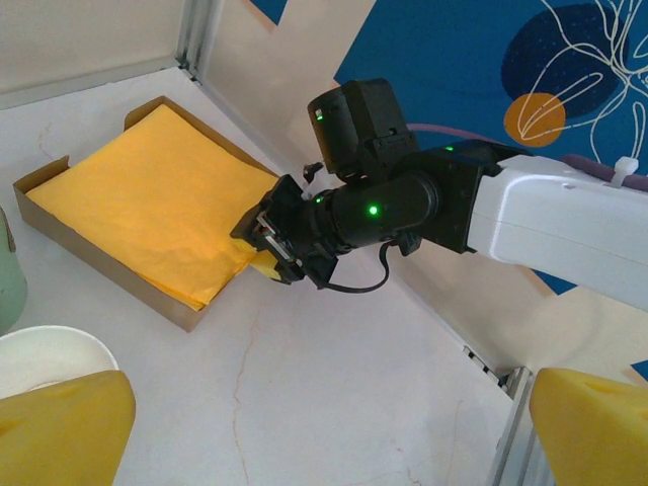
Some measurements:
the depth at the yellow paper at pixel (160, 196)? 43.7 centimeters.
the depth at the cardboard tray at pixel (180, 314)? 38.6 centimeters.
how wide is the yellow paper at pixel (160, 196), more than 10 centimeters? yep
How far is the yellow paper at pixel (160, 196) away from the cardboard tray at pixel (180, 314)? Around 13.7 centimeters, point to point.
